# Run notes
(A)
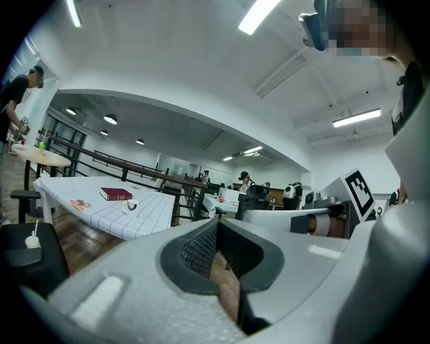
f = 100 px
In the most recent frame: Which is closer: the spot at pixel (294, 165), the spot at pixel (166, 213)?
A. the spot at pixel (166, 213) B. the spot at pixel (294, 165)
A.
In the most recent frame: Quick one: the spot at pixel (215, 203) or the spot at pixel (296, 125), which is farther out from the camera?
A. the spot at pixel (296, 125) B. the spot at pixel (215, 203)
A.
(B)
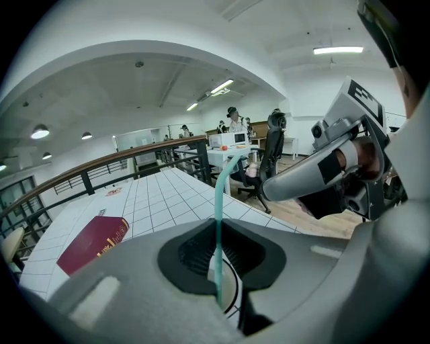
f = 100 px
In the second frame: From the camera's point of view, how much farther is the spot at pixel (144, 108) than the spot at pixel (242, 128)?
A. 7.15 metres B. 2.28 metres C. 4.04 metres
B.
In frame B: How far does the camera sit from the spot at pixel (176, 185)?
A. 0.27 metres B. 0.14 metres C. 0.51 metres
C.
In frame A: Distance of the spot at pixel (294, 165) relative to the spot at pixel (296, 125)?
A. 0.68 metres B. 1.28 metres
B.
